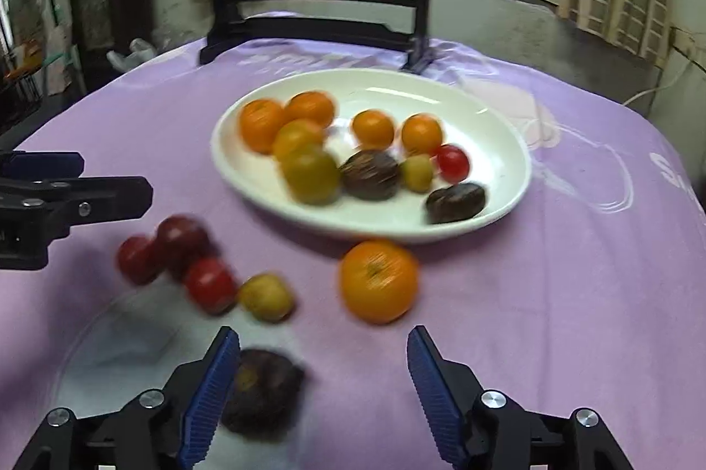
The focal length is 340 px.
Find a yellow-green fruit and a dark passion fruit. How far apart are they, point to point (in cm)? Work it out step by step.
Yellow-green fruit: pixel (267, 296), depth ≈ 16.9 cm
Dark passion fruit: pixel (261, 392), depth ≈ 13.6 cm
Gap across the image ≈ 3.8 cm
Depth gap = 16.9 - 13.6 = 3.3 cm
Total distance = √(gap across the image² + depth gap²) = √(3.8² + 3.3²) = 5.0 cm
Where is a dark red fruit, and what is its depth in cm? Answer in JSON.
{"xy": [181, 238], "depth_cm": 18.3}
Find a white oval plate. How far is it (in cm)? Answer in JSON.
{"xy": [488, 134], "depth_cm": 27.7}
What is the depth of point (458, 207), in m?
0.19
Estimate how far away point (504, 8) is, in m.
0.71
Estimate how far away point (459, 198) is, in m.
0.19
